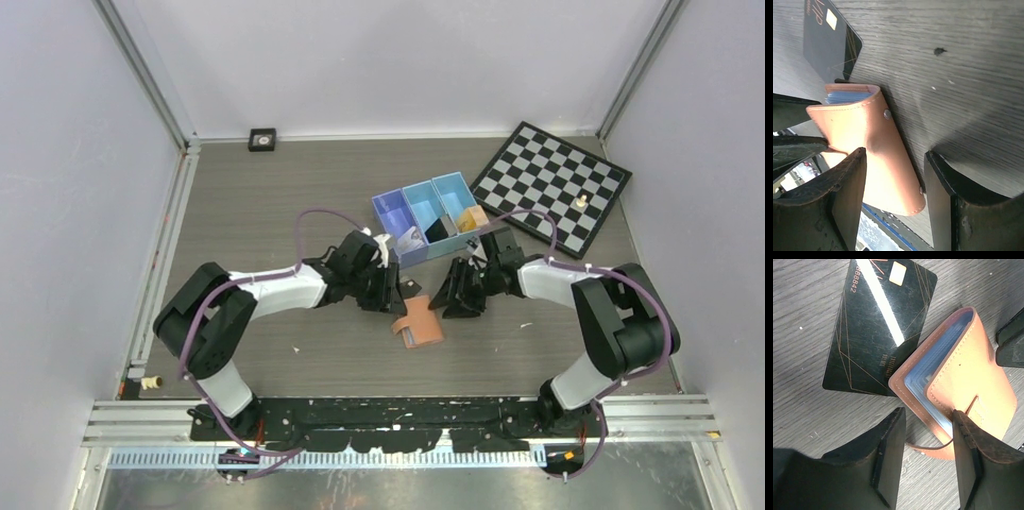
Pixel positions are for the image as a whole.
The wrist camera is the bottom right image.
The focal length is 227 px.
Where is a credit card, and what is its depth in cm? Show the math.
Pixel: (877, 327)
Endpoints: (837, 317), (919, 336)
Size in the image = √((919 − 837)² + (336 − 317)²) = 84 px
Actual size ≈ 5.3 cm
Distance from the camera = focal length × actual size / size in the image = 227 × 5.3 / 84 = 14.3 cm
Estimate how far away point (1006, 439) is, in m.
0.273
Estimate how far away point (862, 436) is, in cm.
9.5
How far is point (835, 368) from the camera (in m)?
0.129
